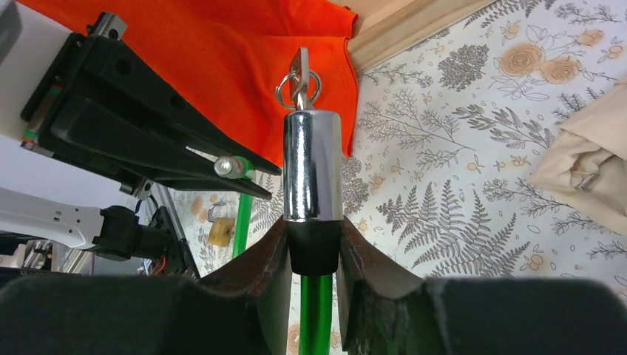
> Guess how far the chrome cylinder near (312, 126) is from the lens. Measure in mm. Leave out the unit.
117
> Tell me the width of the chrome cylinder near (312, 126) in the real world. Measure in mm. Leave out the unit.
21
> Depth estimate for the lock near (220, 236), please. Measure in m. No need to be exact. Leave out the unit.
0.53
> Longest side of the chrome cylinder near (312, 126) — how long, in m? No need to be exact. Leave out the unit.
0.04
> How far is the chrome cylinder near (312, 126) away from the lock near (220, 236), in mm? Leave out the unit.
454
